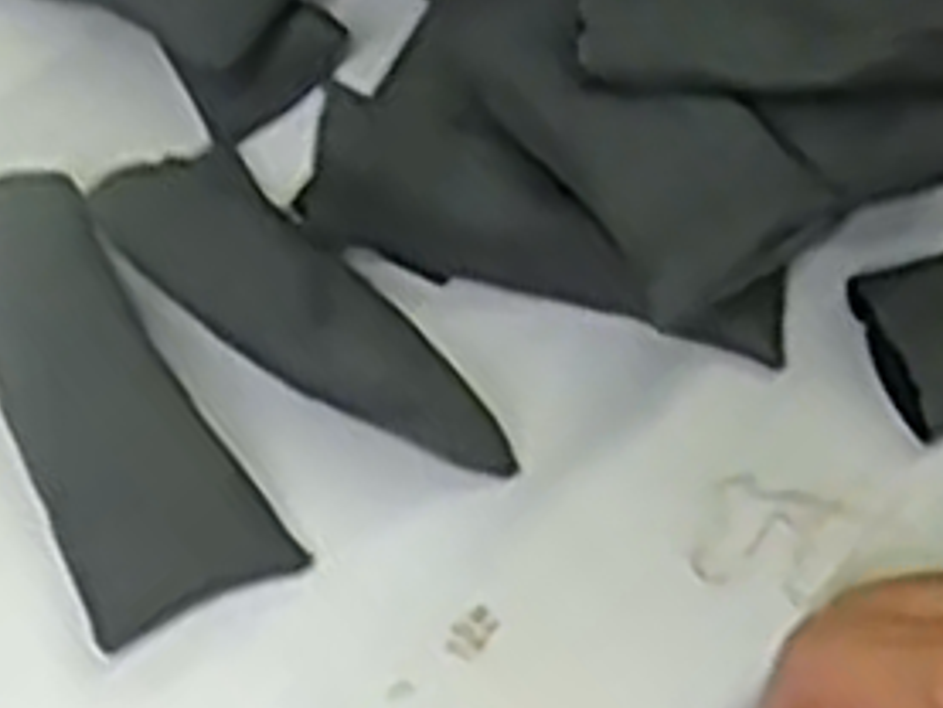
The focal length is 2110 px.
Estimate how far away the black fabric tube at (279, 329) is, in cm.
44.4
